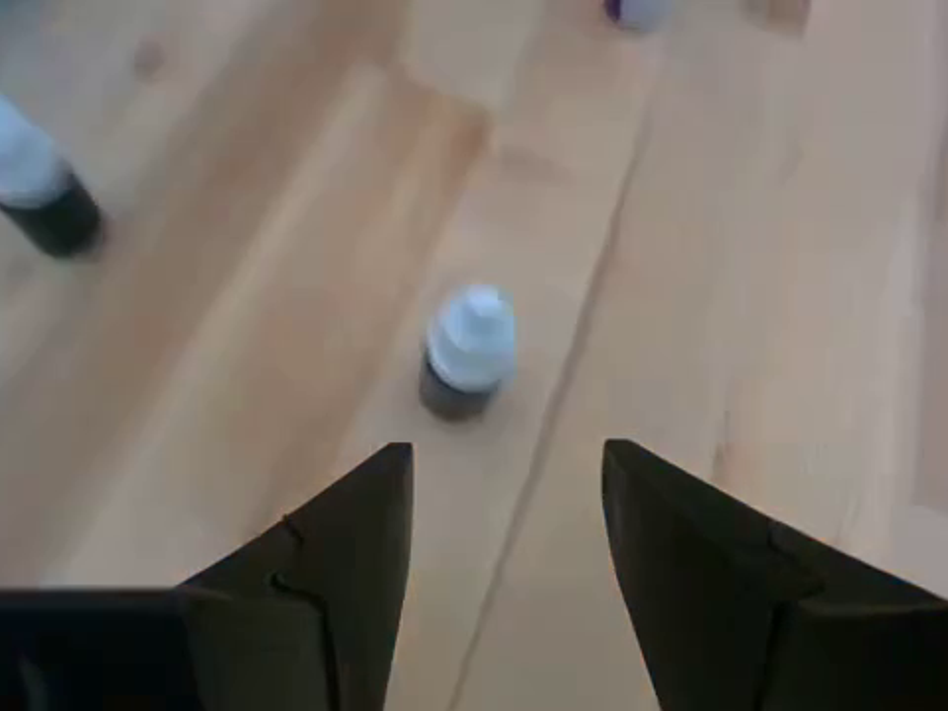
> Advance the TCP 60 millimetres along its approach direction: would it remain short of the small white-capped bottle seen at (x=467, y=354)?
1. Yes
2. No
2. No
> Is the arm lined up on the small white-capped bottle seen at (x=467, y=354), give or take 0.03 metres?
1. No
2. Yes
2. Yes
